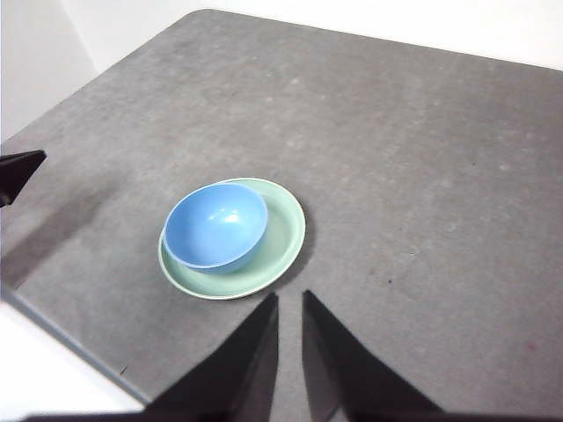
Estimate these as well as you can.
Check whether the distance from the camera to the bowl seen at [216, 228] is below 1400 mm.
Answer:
yep
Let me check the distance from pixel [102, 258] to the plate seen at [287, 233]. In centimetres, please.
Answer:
roughly 26.5 cm
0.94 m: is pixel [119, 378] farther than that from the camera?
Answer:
nope
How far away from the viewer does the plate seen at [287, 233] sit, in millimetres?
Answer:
roughly 545 mm
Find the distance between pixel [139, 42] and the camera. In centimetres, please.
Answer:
roughly 128.9 cm
